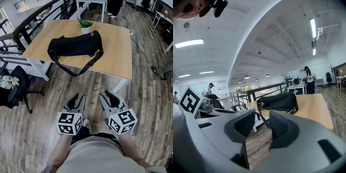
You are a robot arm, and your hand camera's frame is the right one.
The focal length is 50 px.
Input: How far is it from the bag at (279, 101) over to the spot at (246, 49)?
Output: 4.9 ft
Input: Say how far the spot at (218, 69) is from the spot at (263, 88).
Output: 17.0 ft
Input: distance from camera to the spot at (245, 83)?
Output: 23.6 ft
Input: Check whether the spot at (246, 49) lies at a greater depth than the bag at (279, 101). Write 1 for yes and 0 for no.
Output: 1
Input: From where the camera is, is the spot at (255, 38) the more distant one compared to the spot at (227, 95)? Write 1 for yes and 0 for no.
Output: 0
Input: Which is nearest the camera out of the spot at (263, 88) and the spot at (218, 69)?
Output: the spot at (263, 88)
